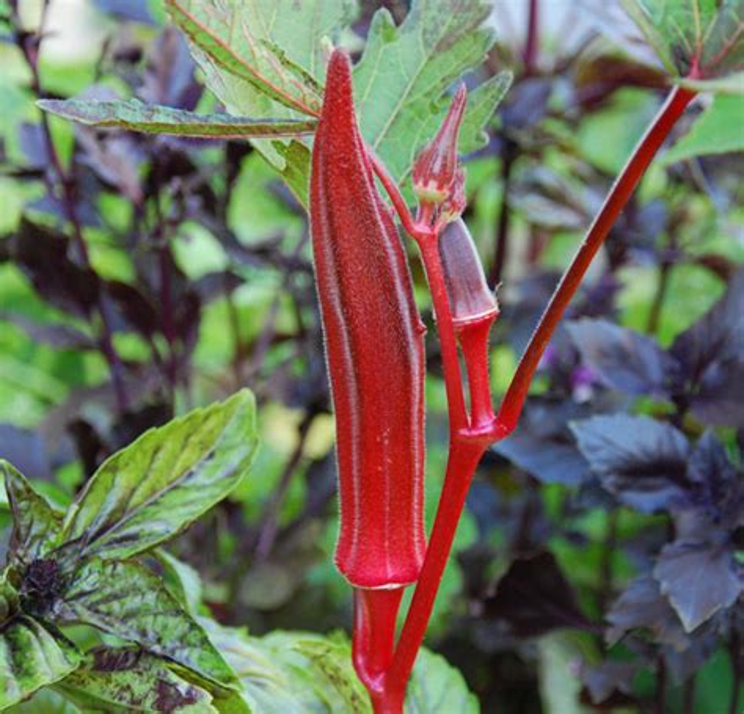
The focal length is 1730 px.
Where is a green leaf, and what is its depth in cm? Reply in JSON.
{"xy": [171, 118], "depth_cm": 38.0}
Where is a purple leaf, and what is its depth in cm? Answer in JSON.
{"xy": [638, 460], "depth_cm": 54.4}
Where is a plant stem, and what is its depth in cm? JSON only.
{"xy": [71, 209], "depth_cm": 63.0}
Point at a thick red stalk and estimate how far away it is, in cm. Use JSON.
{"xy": [587, 253], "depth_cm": 41.6}
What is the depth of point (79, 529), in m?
0.445
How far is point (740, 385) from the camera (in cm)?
57.4
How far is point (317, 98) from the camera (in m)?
0.399
